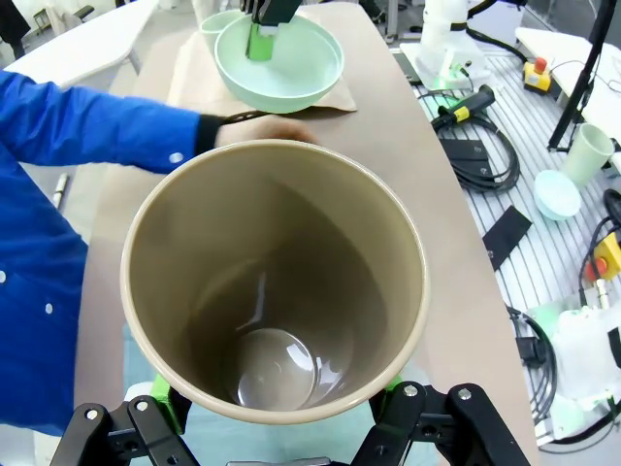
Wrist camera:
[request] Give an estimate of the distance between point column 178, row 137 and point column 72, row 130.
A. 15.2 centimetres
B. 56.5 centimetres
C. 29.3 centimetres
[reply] A.
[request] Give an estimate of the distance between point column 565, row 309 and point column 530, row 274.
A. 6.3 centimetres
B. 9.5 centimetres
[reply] B.
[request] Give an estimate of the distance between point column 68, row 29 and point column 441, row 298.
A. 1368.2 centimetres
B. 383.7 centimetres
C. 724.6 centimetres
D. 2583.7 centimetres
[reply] B.
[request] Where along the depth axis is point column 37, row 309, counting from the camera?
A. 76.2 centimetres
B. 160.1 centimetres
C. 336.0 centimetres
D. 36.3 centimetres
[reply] D.
